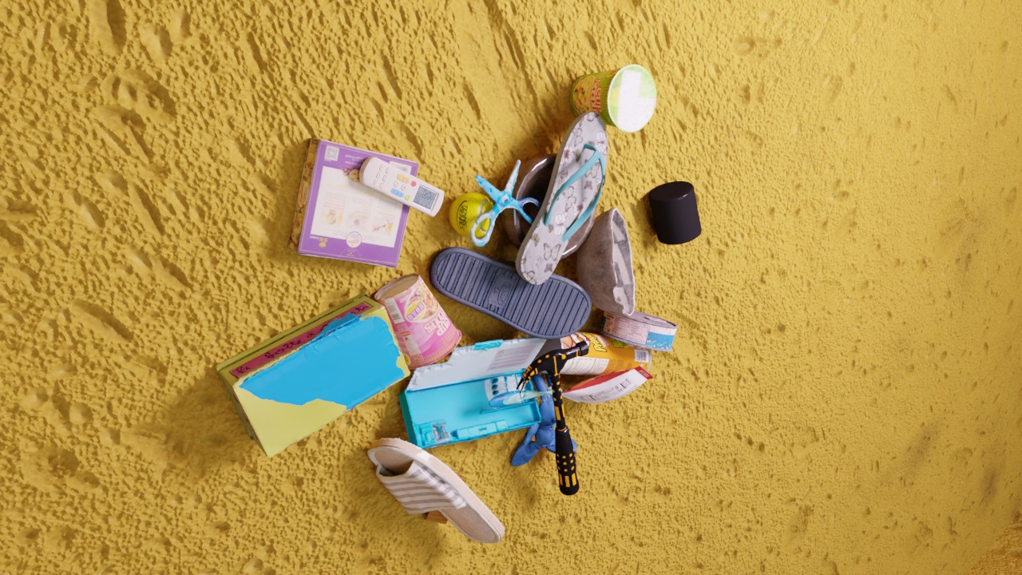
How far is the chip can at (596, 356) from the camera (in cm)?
126.0
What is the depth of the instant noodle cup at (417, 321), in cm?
103.2
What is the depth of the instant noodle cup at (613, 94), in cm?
112.2
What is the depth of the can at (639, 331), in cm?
126.7
